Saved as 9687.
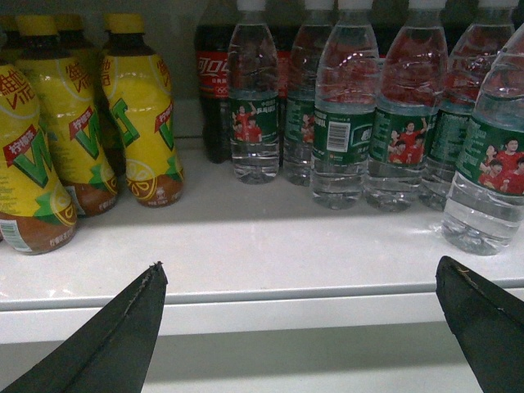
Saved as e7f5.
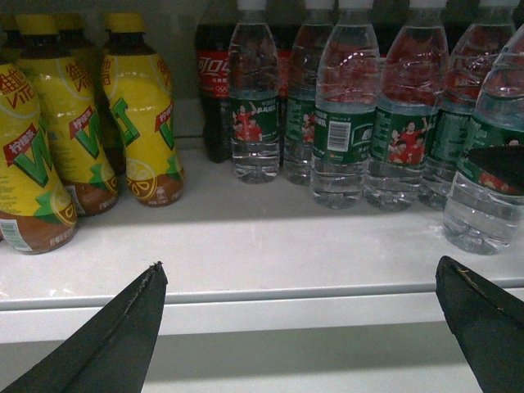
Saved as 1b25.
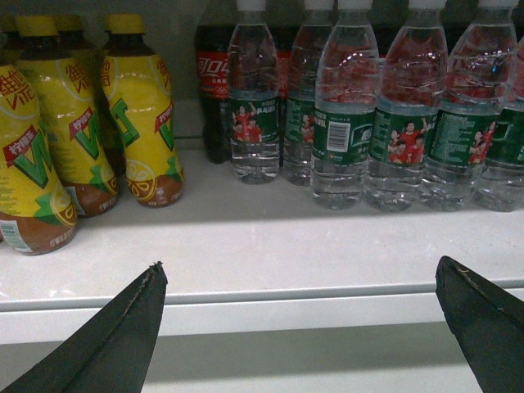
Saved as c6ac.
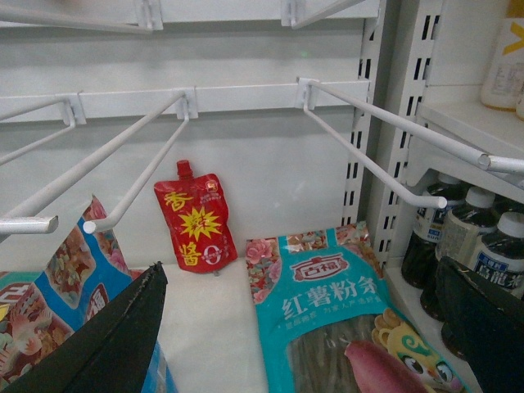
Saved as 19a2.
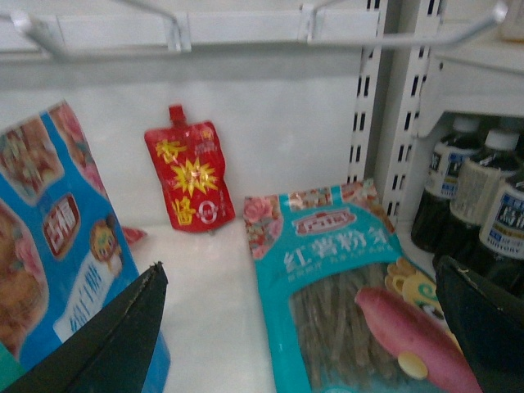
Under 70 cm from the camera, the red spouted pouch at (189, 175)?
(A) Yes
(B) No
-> A
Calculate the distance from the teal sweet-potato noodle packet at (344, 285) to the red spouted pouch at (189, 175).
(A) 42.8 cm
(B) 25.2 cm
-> B
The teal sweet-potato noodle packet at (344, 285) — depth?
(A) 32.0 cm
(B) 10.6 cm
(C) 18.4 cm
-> A
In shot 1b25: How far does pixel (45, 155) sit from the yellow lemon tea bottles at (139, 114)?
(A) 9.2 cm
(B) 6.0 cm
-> A
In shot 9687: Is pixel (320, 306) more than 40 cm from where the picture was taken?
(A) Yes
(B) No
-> B
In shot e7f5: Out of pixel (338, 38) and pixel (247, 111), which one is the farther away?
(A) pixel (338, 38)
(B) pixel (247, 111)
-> B
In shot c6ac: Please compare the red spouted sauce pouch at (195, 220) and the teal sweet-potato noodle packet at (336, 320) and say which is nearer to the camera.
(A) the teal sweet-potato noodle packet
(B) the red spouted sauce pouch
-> A
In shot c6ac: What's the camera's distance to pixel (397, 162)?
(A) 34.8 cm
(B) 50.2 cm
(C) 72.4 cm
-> B
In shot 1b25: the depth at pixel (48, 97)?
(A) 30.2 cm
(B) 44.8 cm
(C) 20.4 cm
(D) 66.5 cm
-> A
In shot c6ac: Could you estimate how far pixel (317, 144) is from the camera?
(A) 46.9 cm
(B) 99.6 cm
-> A
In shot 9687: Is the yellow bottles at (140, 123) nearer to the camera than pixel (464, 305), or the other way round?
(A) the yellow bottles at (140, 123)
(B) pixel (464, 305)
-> B
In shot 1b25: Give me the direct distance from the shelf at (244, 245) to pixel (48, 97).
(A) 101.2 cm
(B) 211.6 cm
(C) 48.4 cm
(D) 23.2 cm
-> D
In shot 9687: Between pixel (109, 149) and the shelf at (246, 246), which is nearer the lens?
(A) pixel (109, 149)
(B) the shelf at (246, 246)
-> B
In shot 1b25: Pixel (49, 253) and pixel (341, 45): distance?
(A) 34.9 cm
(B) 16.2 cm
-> A
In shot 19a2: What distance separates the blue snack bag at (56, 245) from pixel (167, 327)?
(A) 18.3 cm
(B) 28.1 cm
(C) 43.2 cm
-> A
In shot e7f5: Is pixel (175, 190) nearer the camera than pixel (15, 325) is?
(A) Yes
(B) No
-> B
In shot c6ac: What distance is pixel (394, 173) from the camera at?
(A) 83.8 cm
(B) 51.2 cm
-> B
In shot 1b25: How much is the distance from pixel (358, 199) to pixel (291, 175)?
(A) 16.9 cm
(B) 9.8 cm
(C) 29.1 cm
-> B
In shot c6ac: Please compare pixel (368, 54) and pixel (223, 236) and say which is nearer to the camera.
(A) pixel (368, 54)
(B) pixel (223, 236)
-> A
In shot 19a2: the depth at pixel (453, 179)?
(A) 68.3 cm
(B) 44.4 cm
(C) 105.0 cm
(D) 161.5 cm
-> B
